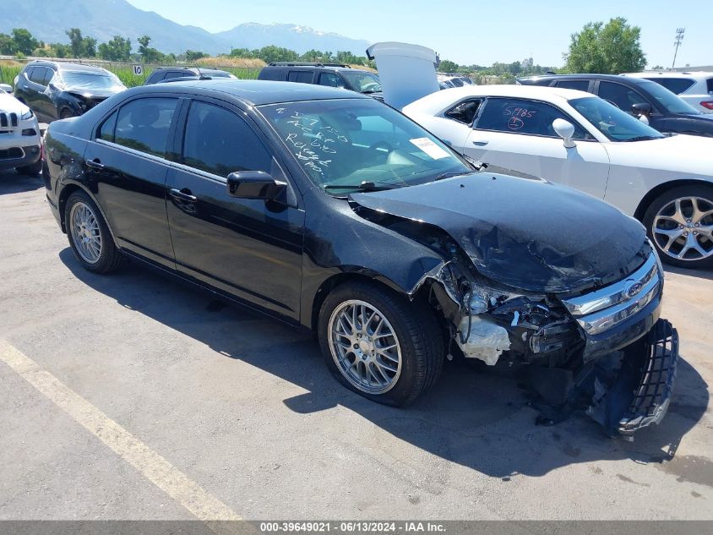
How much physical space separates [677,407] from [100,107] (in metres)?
4.92

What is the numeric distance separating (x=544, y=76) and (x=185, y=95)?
838 cm

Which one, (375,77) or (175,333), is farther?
(375,77)

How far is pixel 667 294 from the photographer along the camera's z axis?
16.7 ft

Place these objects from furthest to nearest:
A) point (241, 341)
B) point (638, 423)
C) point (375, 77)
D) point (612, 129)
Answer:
point (375, 77) > point (612, 129) > point (241, 341) > point (638, 423)

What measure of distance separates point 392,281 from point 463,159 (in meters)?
1.88

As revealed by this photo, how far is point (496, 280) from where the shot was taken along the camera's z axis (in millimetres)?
2968

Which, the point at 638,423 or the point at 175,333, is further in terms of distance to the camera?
the point at 175,333

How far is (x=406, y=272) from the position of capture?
9.83 feet

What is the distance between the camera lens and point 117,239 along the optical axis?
4.79 metres

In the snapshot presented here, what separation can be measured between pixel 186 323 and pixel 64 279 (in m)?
1.56

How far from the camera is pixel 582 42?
40.6 meters

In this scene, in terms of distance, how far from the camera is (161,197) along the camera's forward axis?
13.7ft

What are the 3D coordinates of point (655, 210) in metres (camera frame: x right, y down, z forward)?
(2.98, -0.57, 5.77)

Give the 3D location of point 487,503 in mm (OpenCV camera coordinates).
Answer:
(597, 1077, 2640)

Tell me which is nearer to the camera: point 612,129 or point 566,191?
point 566,191

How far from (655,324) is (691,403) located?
0.54 m

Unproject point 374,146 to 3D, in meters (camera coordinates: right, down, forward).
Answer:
(0.13, -0.85, 4.05)

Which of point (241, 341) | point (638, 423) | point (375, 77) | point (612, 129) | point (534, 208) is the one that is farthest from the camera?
point (375, 77)

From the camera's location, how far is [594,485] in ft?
9.06

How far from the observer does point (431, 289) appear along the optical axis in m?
3.07

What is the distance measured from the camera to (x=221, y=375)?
3.69 m

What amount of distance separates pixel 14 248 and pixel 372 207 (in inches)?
177
